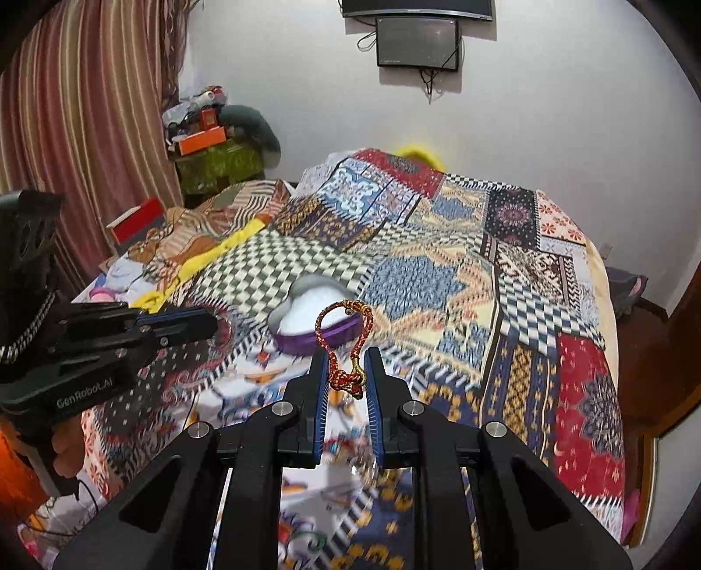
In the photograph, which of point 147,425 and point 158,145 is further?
point 158,145

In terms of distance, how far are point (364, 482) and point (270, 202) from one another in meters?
1.029

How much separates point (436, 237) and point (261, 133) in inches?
58.13

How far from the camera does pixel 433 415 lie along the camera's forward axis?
0.244 ft

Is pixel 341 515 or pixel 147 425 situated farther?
pixel 147 425

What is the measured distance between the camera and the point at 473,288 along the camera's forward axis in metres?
0.294

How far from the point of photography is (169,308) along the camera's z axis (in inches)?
15.69

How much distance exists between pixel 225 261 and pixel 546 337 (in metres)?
0.468

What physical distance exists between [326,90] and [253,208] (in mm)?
861

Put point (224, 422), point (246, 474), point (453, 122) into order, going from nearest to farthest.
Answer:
point (246, 474) < point (224, 422) < point (453, 122)

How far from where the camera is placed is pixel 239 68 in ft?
4.140

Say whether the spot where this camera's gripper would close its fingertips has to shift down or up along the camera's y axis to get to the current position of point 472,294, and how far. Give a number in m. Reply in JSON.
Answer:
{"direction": "up", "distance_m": 0.032}

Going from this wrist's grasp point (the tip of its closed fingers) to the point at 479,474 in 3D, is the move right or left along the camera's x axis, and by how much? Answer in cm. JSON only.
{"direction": "right", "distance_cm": 3.8}

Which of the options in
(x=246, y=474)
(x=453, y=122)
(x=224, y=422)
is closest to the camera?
(x=246, y=474)

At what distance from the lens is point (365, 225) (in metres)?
0.537

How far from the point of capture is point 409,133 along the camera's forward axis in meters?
1.213

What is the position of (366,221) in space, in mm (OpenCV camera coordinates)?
(51, -140, 543)

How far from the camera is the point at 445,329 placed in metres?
0.248

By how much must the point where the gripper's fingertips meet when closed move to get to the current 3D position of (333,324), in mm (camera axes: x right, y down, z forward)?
(-9, -3, 134)

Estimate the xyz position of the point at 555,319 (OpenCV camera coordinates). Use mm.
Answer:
(280, 39, 271)

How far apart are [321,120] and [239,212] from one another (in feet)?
2.720

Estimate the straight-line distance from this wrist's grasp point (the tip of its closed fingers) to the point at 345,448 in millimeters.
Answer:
88

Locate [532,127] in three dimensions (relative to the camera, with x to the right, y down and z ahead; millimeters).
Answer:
(911, -778, 875)

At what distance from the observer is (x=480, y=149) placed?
1093mm

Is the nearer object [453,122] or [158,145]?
[453,122]

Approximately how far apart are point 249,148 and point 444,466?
184.8cm

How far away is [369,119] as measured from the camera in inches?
49.16
